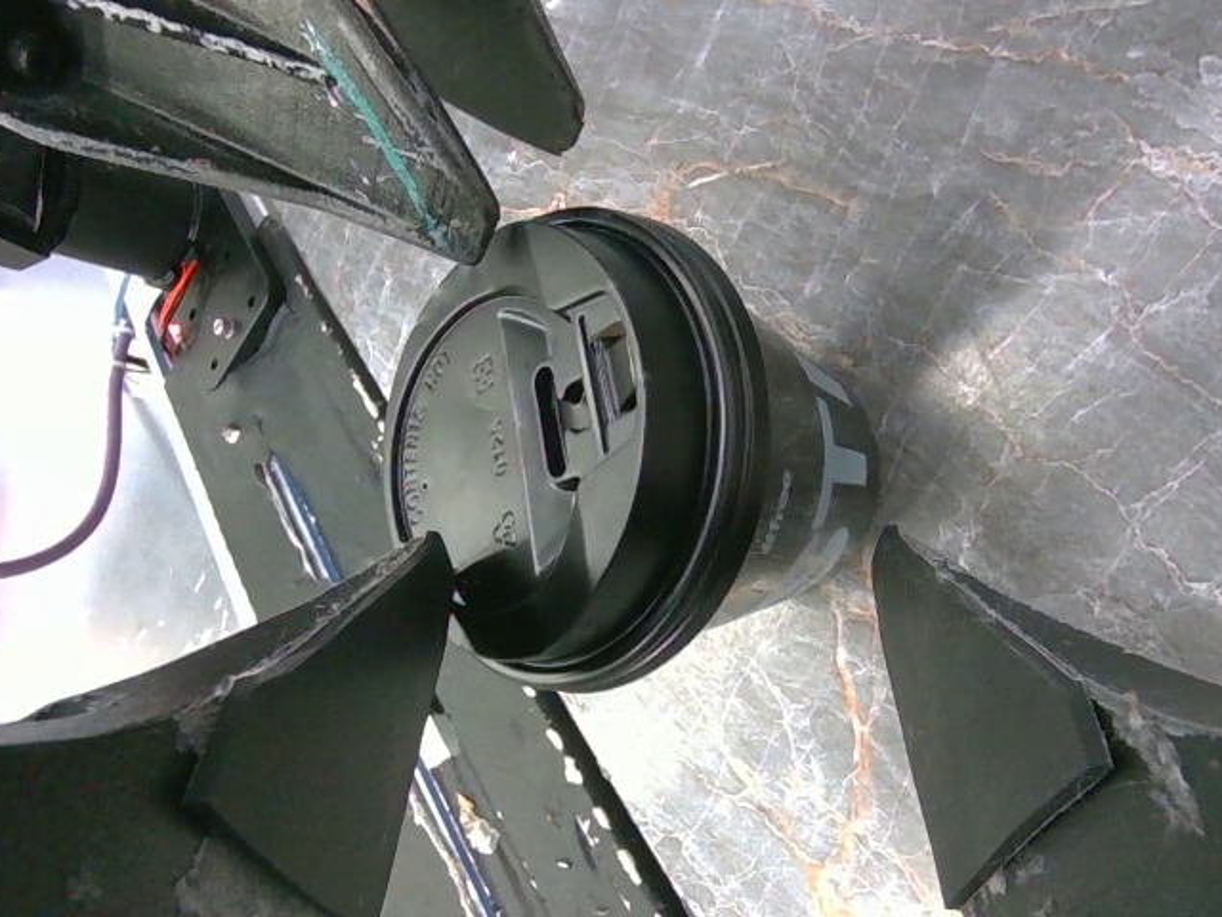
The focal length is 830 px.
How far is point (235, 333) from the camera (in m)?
0.398
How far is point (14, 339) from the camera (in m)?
0.582
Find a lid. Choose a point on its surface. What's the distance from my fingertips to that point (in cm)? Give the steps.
Where the fingertips would meet: at (661, 554), depth ≈ 15.0 cm
Lid: at (547, 415), depth ≈ 14.4 cm
Ahead = object depth − fingertip depth = 14.4 − 15.0 = -0.6 cm
Right of the fingertips ≈ -2.0 cm
Down from the fingertips ≈ -2.5 cm
Distance = √(ahead² + right² + down²) = √((-0.6)² + (-2.0)² + (-2.5)²) = 3.3 cm
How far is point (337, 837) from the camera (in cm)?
9.8
